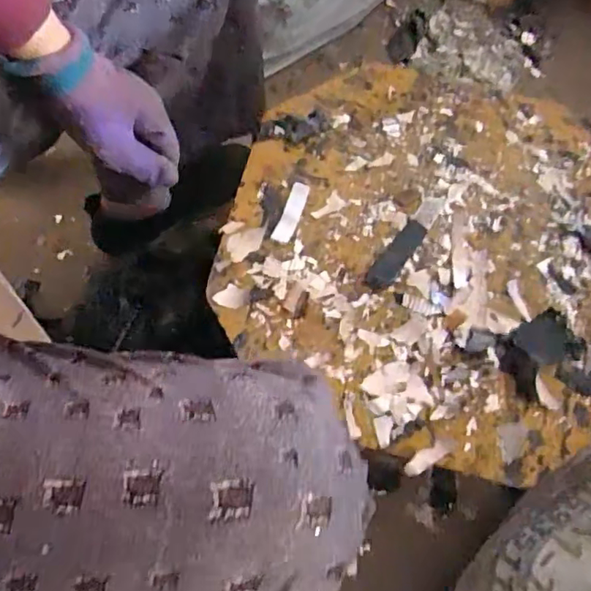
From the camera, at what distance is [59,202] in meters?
0.778

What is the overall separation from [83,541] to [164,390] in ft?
0.216

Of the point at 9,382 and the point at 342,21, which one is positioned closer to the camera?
the point at 9,382

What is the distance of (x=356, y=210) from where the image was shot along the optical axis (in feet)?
1.635

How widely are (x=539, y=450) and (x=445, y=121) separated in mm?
306

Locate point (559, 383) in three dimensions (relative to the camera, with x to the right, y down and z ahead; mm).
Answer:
(210, 70, 449)

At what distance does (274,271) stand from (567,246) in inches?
10.15

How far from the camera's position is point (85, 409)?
9.46 inches

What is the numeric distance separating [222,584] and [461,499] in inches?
20.65

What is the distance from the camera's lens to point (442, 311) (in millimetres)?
464

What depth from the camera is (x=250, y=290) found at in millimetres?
471

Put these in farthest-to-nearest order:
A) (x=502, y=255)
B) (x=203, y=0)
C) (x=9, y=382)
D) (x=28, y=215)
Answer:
(x=28, y=215)
(x=502, y=255)
(x=203, y=0)
(x=9, y=382)

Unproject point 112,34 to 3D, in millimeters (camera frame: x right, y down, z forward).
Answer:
(-140, -200, 432)

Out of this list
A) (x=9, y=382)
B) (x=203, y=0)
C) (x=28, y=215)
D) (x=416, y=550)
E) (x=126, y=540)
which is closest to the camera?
(x=126, y=540)

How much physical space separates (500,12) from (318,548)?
963 millimetres

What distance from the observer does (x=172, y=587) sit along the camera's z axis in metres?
0.217

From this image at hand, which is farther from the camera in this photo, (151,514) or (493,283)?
(493,283)

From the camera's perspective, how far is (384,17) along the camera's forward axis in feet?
3.028

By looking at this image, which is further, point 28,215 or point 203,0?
point 28,215

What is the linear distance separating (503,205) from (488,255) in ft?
0.183

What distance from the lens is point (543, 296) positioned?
0.477 metres

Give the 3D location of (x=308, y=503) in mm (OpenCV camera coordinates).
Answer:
(5, 84, 227)

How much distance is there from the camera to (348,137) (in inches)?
20.73
